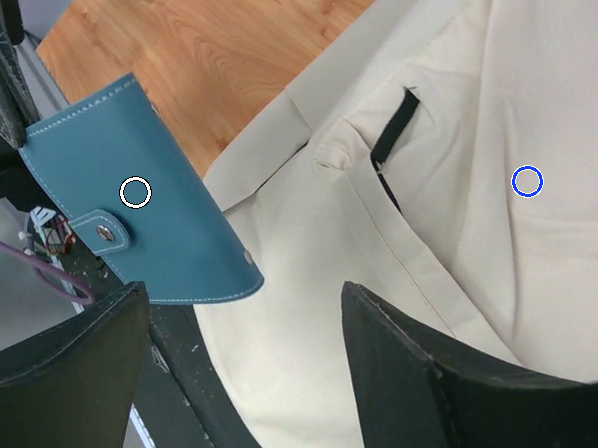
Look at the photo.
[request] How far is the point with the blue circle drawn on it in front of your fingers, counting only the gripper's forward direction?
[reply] Approx. 9.3 centimetres
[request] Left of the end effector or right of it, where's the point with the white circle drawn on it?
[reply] Left
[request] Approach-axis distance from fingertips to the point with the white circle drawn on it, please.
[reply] Approx. 4.3 centimetres
